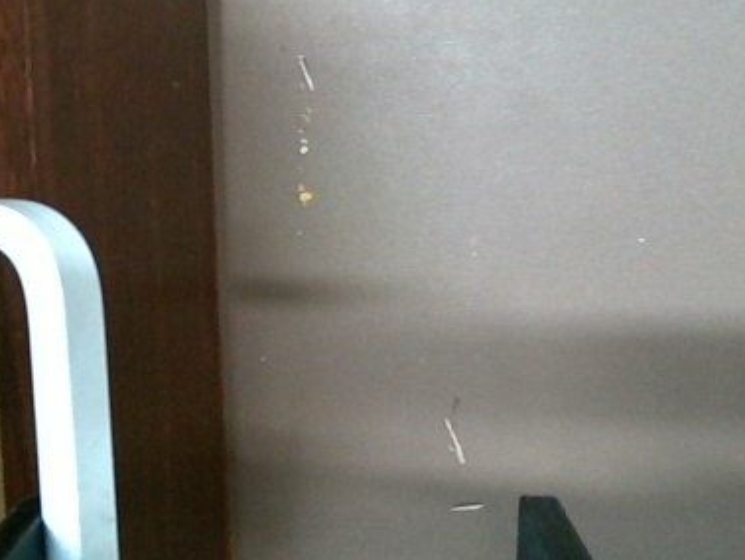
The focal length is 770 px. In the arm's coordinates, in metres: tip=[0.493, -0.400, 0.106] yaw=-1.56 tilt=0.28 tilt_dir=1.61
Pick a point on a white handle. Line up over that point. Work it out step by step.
White handle: pixel (46, 247)
Spot straight below the gripper: (404, 365)
Offset right in the picture: about -0.030 m
Offset up in the picture: about 0.062 m
Picture right, in the arm's axes = (cos(yaw), sin(yaw)) = (cos(-1.56), sin(-1.56)) = (0.011, -1.000)
Picture up, in the arm's axes = (-sin(yaw), cos(yaw)) = (1.000, 0.011)
Move = offset right * picture right + offset up * picture up = -0.030 * (0.011, -1.000) + 0.062 * (1.000, 0.011) = (0.062, 0.031) m
Target = tip + move = (0.493, -0.400) + (0.062, 0.031) = (0.555, -0.369) m
Length of the move = sqrt(0.062^2 + 0.031^2) = 0.069 m
Lined up before the move (within 0.02 m)? 0.069 >= 0.02, so no
